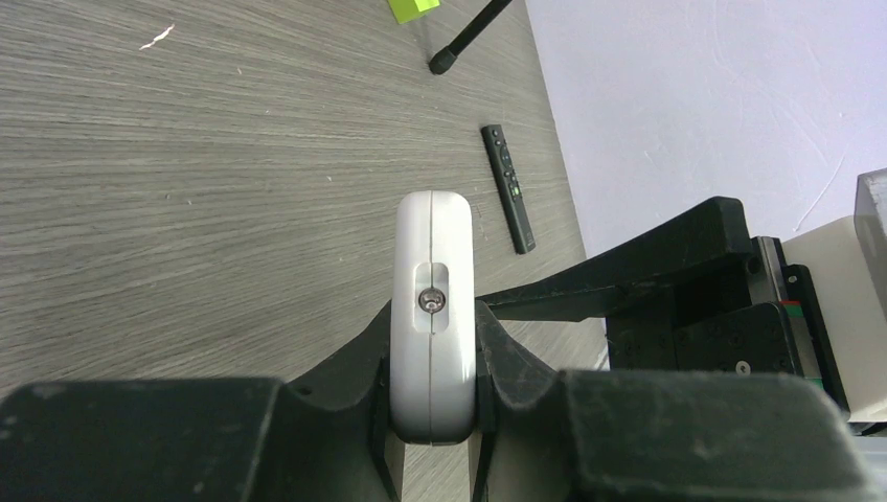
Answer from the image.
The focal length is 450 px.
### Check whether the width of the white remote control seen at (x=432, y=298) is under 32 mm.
yes

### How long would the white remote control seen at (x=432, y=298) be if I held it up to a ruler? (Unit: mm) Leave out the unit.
52

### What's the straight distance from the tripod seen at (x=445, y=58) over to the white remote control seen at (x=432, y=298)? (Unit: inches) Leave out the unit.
15.3

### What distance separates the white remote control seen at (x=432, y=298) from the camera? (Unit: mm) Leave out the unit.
90

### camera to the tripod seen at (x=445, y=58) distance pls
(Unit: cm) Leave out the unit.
42.7

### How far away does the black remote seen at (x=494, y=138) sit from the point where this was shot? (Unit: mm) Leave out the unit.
508

